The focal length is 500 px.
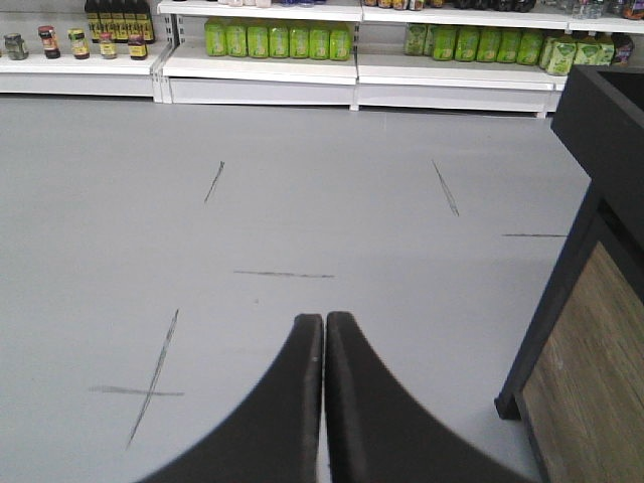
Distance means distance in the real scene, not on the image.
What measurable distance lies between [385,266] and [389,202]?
355 mm

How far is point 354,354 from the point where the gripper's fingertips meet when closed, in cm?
2.7

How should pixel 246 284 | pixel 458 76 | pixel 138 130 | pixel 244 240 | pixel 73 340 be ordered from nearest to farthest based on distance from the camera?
pixel 73 340
pixel 246 284
pixel 244 240
pixel 138 130
pixel 458 76

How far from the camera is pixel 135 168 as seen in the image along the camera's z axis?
193.4 centimetres

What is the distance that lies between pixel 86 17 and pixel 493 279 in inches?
89.97

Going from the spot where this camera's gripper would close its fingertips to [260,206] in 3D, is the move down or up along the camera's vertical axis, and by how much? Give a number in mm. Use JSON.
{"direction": "up", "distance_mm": 97}

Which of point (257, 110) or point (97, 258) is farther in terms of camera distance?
point (257, 110)

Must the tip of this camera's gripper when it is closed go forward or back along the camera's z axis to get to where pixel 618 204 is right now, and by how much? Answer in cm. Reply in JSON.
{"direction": "forward", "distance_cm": 50.8}

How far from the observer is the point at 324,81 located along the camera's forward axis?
7.695 ft

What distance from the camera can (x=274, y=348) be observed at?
1.251 metres

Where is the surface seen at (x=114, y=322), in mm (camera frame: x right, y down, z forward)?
(-539, 253, 1305)

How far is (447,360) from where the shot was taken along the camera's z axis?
1241 mm

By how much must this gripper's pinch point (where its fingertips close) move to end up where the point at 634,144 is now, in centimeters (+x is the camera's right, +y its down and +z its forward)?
(37.1, -12.7, 47.2)

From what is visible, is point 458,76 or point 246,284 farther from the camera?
point 458,76

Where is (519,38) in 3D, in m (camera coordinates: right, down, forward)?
(0.979, -0.923, 2.464)

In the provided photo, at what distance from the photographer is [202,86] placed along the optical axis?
2377mm

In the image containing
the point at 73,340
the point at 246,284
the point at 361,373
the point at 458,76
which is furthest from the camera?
the point at 458,76

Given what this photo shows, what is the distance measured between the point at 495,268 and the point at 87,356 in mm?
1162

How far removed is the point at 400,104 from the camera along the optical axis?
2432mm

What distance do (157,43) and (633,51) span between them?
245.7cm

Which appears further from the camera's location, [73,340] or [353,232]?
[353,232]

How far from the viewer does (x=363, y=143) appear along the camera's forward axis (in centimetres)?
216.9

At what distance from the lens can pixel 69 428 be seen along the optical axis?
1.067 metres

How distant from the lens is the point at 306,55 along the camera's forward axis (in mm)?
2494

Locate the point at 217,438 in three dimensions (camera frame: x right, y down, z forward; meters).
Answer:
(-0.014, 0.029, 0.069)

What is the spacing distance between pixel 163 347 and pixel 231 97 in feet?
4.881

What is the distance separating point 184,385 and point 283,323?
0.956ft
